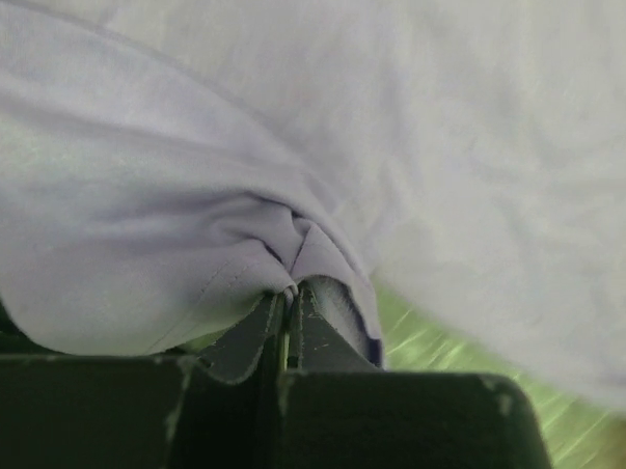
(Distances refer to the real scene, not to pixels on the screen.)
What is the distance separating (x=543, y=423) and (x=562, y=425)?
0.081ft

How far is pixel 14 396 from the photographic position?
1.23 inches

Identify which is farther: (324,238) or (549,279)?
(549,279)

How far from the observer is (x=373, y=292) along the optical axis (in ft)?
0.735

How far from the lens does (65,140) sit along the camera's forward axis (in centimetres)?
15.1

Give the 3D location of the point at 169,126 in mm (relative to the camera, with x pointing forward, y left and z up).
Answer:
(167, 59, 45)

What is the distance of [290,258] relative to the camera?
0.557 ft

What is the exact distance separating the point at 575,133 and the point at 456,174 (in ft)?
0.293

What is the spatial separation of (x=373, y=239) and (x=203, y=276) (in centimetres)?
9.7

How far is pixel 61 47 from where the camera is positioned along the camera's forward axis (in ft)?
0.487

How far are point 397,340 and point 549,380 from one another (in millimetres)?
156

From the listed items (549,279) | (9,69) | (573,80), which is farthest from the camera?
(549,279)

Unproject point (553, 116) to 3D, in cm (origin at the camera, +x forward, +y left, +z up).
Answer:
(24.5, -14.5, 7.1)

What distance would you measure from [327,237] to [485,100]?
123 millimetres

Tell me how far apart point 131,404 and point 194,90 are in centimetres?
16.1

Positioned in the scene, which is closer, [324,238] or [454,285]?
[324,238]

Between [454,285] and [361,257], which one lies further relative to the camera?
[454,285]

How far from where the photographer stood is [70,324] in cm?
16.2

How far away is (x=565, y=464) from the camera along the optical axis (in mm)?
359

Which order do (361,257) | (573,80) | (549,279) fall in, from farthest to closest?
(549,279)
(573,80)
(361,257)

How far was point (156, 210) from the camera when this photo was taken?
0.543ft

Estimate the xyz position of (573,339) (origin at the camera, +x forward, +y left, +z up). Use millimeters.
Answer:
(309, -200, -81)

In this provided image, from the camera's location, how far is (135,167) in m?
0.157
